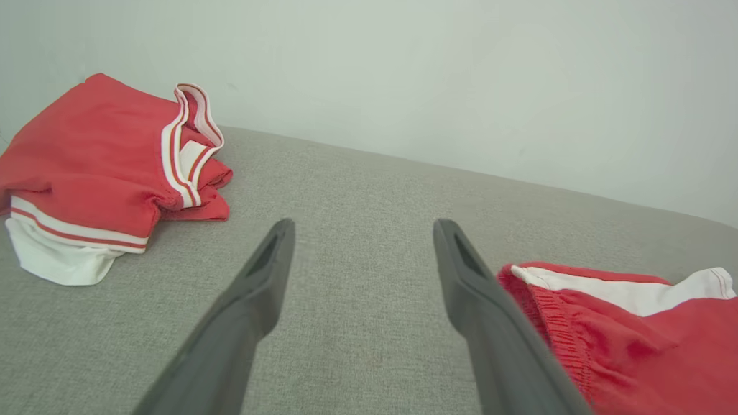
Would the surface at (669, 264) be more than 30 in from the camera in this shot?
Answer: No
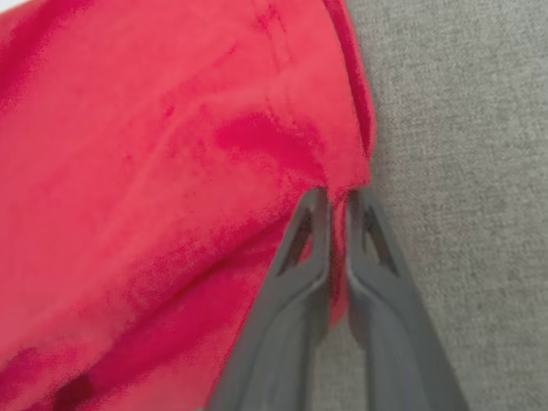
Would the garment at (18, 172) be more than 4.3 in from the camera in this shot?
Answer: Yes
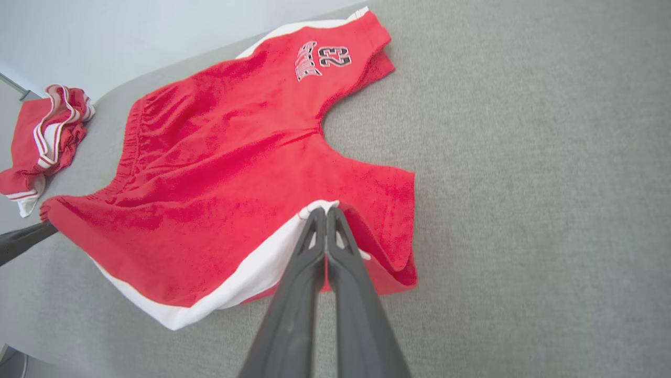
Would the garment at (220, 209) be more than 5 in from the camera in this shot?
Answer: Yes
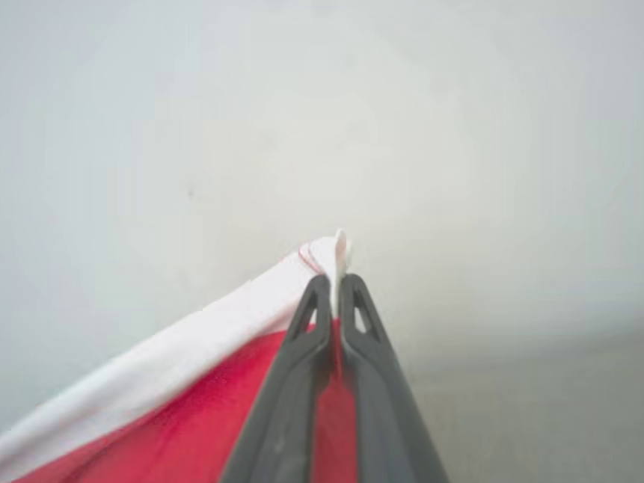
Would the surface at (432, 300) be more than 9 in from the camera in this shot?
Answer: Yes
